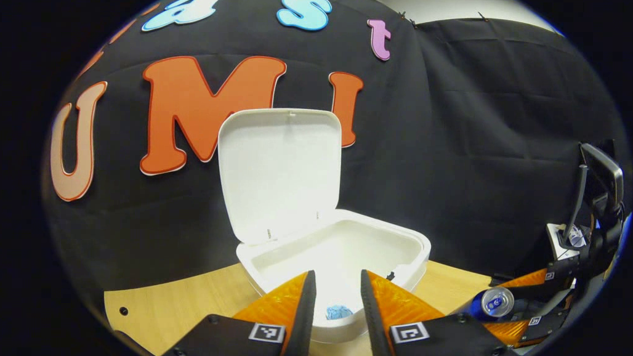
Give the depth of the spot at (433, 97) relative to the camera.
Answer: Roughly 18.1 inches
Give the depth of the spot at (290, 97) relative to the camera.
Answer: Roughly 13.6 inches
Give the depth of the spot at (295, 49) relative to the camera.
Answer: Roughly 12.6 inches
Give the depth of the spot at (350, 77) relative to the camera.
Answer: Roughly 16.5 inches
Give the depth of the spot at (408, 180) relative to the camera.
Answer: Roughly 21.6 inches
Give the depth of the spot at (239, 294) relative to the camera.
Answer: Roughly 11.3 inches
